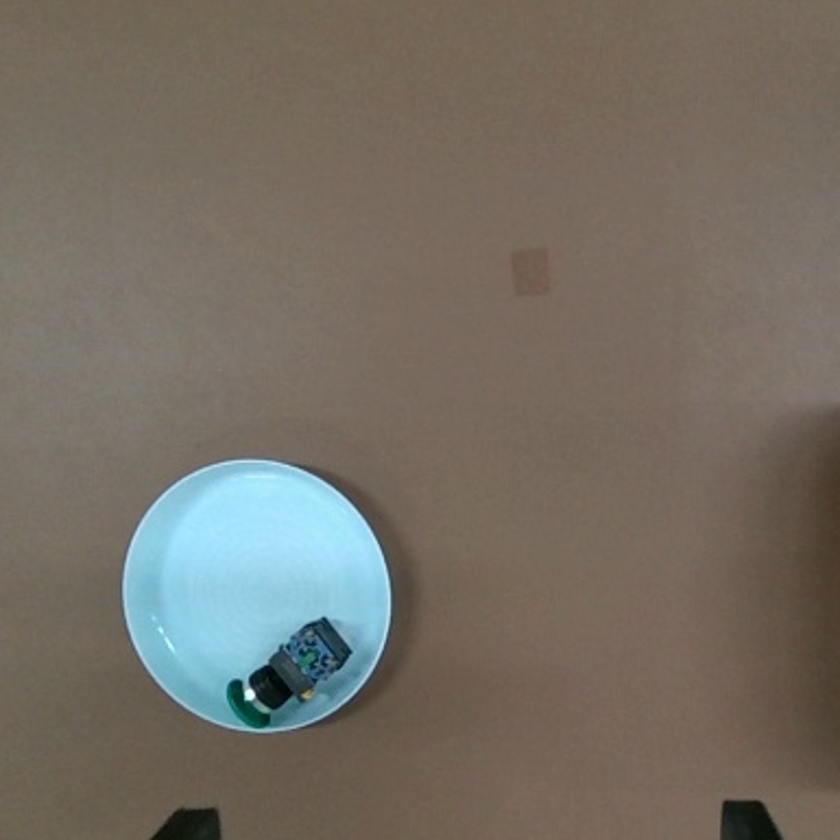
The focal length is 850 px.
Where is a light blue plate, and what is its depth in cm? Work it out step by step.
Pixel: (249, 548)
Edges: (123, 596), (389, 596)
Apparent size = 389 - 123 = 266 px
Physical size: about 18.2 cm
Depth = focal length * physical size / apparent size = 850 * 18.2 / 266 = 58.2 cm
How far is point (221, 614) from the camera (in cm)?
57.9
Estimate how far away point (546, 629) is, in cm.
56.6
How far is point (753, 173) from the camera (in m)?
0.53
